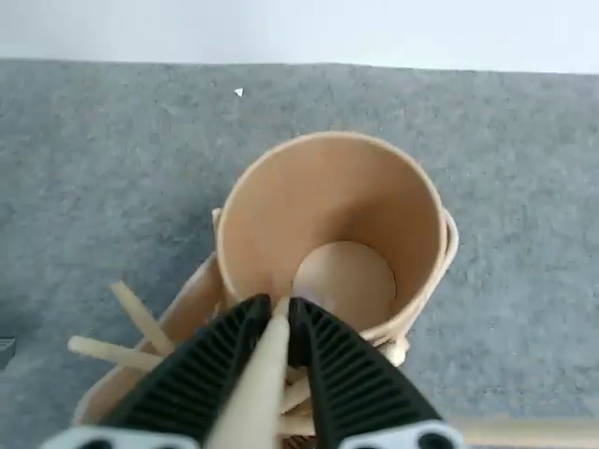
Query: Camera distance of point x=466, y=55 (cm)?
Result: roughly 42 cm
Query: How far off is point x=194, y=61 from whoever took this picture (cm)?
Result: roughly 47 cm
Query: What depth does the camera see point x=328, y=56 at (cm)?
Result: roughly 44 cm
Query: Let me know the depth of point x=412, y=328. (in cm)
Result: roughly 30 cm
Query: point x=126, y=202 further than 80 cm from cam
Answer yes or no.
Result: no
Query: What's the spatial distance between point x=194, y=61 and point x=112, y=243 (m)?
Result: roughly 0.23 m
